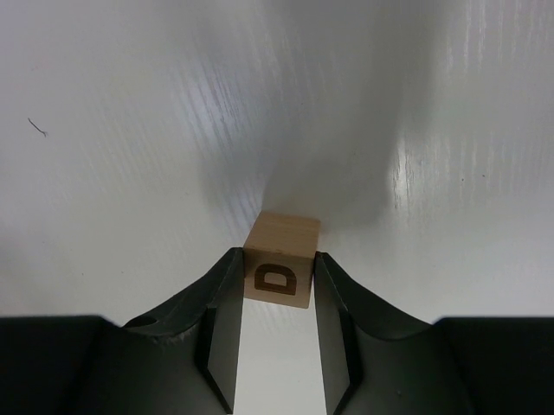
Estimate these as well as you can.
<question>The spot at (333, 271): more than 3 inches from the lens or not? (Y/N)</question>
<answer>Y</answer>
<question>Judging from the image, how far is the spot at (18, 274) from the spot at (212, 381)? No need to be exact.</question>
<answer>The segment joining the spot at (18, 274) and the spot at (212, 381) has a length of 8 inches.</answer>
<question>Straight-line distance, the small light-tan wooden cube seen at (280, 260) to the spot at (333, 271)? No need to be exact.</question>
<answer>The estimated distance from the spot at (333, 271) to the small light-tan wooden cube seen at (280, 260) is 1 inch.</answer>
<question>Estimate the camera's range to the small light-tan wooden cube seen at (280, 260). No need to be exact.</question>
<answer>The depth of the small light-tan wooden cube seen at (280, 260) is 5 inches.</answer>
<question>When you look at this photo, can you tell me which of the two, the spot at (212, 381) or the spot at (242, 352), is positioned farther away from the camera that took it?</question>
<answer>Depth comparison of the spot at (212, 381) and the spot at (242, 352): the farther is the spot at (242, 352).</answer>
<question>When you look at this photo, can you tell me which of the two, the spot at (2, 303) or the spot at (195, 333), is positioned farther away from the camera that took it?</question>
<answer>In terms of distance to the camera, between the spot at (2, 303) and the spot at (195, 333) the larger belongs to the spot at (2, 303).</answer>
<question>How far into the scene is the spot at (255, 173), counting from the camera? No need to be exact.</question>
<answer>In this image, the depth of the spot at (255, 173) is roughly 6 inches.</answer>
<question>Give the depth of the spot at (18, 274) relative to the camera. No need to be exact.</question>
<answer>From the viewpoint of this photo, the spot at (18, 274) is 9 inches away.</answer>
